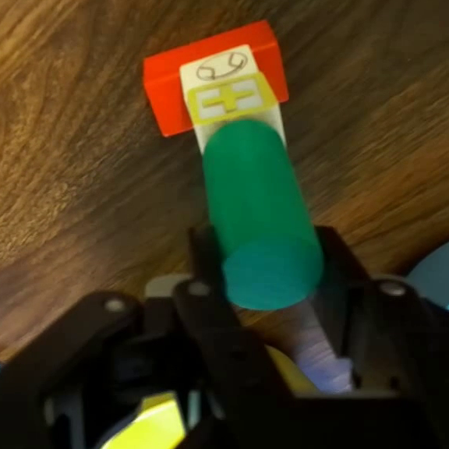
Input: A curtain drawn across the picture starting from the right side would cover which first, the green cylinder located at (261, 220) or the orange block located at (160, 70)?
Output: the green cylinder
Input: If a ripple spread out evenly in all directions from the camera, which object would it pass second, the green cylinder located at (261, 220) or the orange block located at (160, 70)?
Output: the orange block
Input: To narrow the gap between the green cylinder located at (261, 220) and the orange block located at (160, 70) by nudging only the orange block located at (160, 70), which side of the orange block located at (160, 70) do you touch, right or left, in the camera's view?
Output: left
Input: Comparing closeness to the camera, which of these claims is accurate: the orange block located at (160, 70) is nearer or the green cylinder located at (261, 220) is nearer?
Output: the green cylinder is nearer
Input: If rows were numbered upward starting from the bottom edge, which of the green cylinder located at (261, 220) or the orange block located at (160, 70) would be in a higher-numbered row?
Output: the orange block
Input: Suppose the photo is turned upside down. Does the green cylinder located at (261, 220) end up nearer the bottom than the orange block located at (160, 70)?
Output: no
